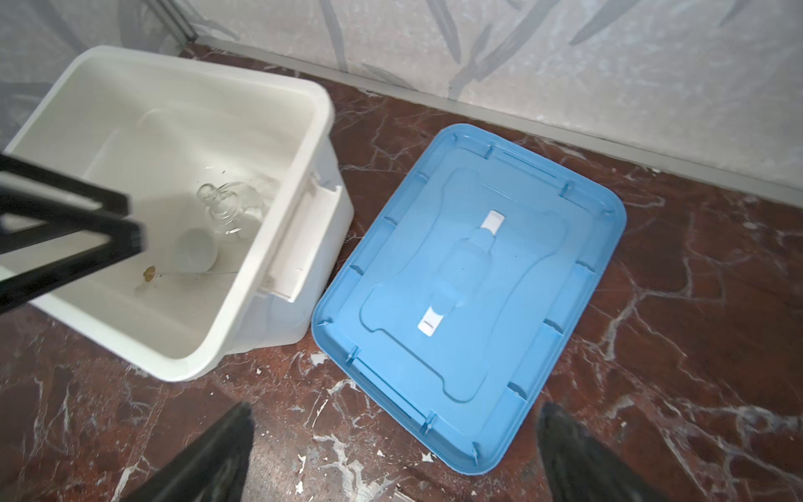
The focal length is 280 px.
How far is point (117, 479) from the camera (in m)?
0.340
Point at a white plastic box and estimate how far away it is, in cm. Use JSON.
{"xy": [149, 124], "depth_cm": 37.5}
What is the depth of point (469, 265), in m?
0.341
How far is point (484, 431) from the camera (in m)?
0.290
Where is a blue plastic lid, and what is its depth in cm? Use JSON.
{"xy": [456, 298], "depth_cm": 33.2}
